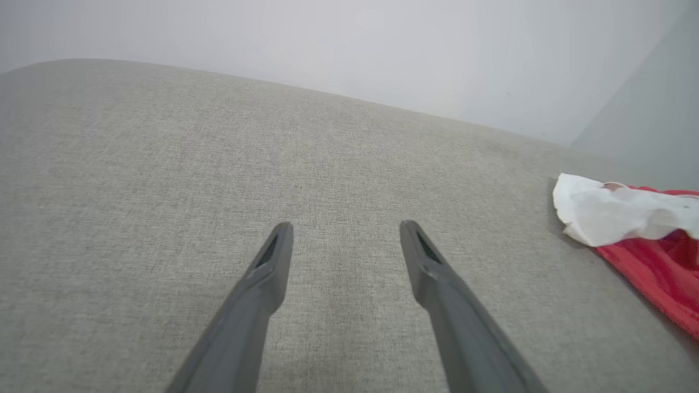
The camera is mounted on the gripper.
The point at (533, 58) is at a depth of 51.2 cm.
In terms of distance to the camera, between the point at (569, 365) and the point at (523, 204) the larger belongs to the point at (523, 204).
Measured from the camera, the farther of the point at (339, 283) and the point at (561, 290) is the point at (561, 290).
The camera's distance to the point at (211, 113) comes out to 24.6 cm.
